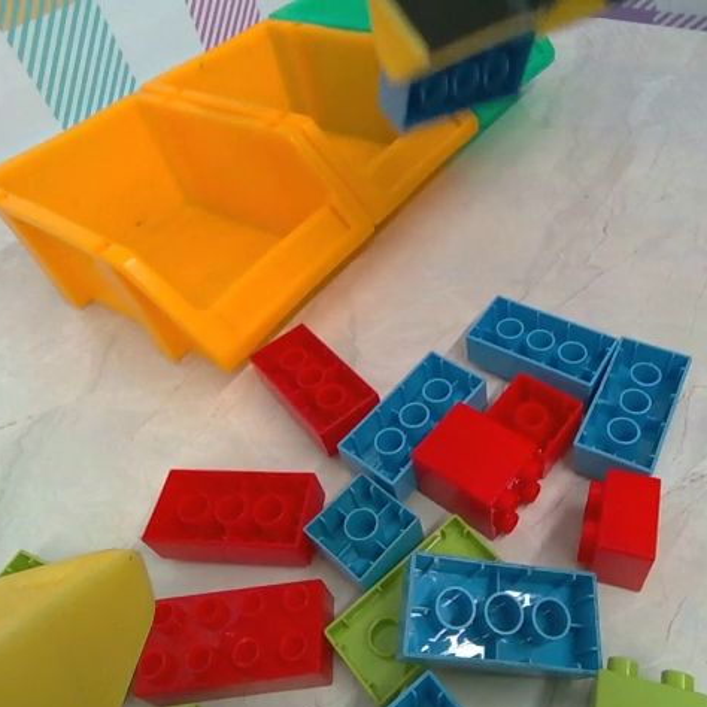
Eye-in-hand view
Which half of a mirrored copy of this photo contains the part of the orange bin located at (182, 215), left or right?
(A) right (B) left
(A) right
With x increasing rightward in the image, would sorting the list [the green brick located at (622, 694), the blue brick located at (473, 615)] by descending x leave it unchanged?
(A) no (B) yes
(B) yes
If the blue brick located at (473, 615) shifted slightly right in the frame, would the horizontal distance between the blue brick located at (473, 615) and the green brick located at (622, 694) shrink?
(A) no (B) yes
(B) yes
